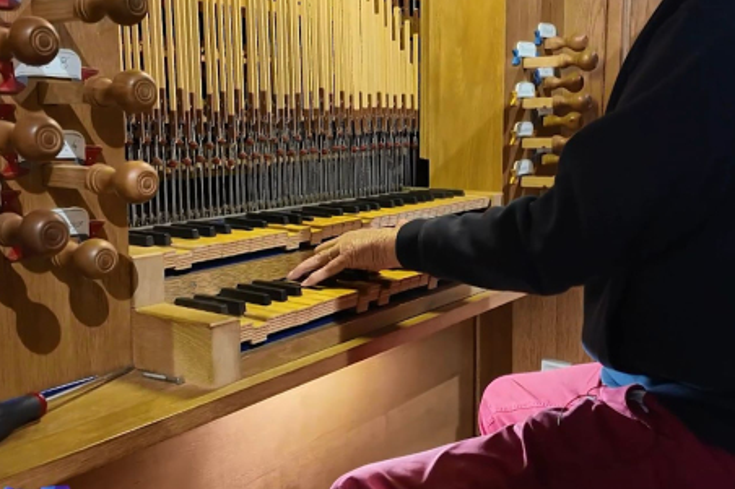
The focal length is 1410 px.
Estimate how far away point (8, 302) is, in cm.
122.9
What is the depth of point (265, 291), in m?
1.393
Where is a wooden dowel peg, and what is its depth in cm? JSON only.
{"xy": [108, 179], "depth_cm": 123.5}
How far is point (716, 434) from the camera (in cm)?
119.2
